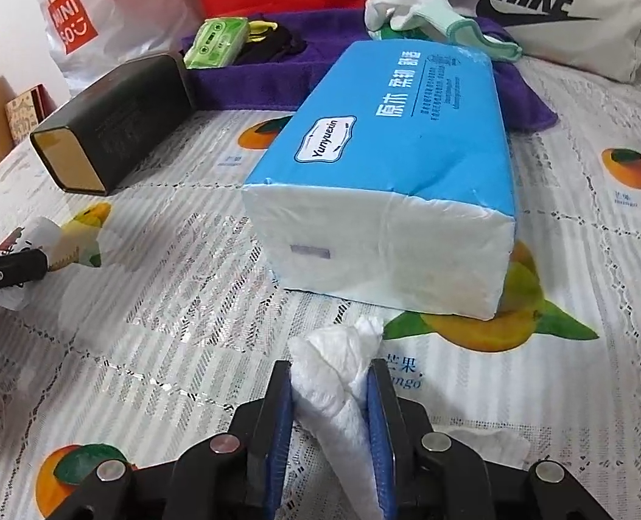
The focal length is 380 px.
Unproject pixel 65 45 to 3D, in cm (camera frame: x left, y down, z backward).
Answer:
(37.9, -32.2, -39.2)

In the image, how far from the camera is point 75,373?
14.1 centimetres

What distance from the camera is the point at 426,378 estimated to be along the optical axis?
12.1 centimetres

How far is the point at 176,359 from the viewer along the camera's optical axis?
14.0cm

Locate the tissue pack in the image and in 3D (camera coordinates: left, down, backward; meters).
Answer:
(395, 173), at (-0.022, -0.026, -0.108)

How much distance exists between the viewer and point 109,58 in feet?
1.343

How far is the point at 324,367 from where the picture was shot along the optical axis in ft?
0.382

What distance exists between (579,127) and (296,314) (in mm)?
246

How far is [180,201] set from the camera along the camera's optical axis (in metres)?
0.214

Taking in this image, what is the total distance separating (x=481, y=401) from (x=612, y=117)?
0.284 meters

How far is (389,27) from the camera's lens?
11.13 inches

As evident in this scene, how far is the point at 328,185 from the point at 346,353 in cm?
5.5

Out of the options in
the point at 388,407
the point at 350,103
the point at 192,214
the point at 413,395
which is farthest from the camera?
the point at 192,214

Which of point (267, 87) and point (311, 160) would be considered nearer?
point (311, 160)

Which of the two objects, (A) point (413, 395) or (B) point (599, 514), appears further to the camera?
(A) point (413, 395)

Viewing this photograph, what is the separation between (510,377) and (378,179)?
82mm

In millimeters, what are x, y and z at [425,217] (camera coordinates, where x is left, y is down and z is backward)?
(-30, -12, -105)

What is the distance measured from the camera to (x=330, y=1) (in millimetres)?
391
